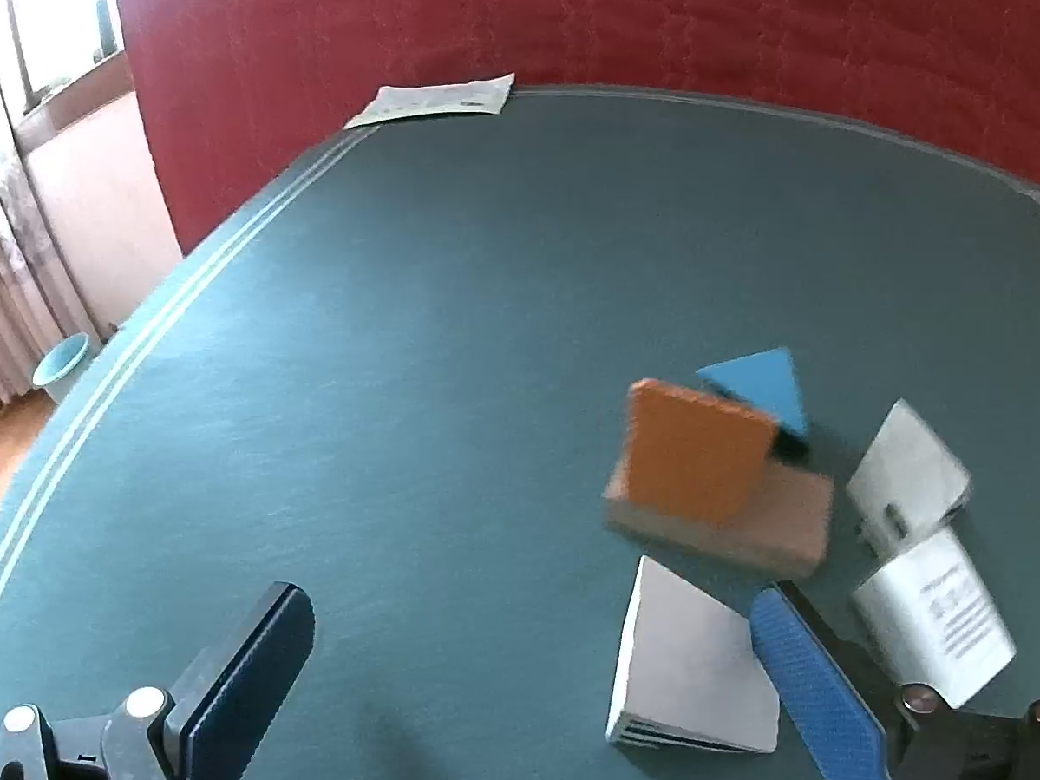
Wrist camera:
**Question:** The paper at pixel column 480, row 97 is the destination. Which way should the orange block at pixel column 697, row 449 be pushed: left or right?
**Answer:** left

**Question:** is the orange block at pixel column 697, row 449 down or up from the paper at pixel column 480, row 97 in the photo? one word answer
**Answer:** down

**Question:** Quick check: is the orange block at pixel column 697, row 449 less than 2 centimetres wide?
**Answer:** no

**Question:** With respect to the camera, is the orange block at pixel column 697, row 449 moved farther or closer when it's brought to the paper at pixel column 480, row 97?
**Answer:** farther

